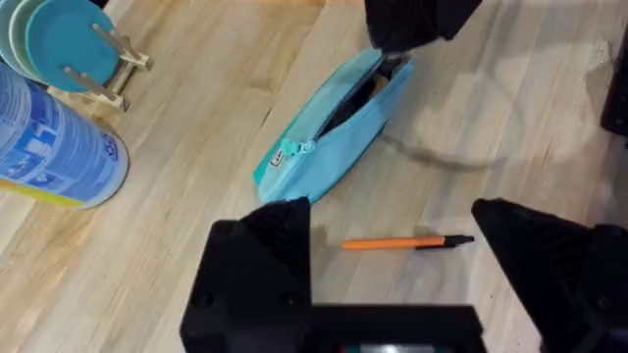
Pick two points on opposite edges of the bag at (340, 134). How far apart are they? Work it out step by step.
Actual size ≈ 8.2 cm
Edges: (306, 105), (362, 152)
Apparent size = √((362 - 306)² + (152 - 105)²) = 73 px
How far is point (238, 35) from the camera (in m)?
0.51
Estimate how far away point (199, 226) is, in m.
0.44
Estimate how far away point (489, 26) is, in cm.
47.5
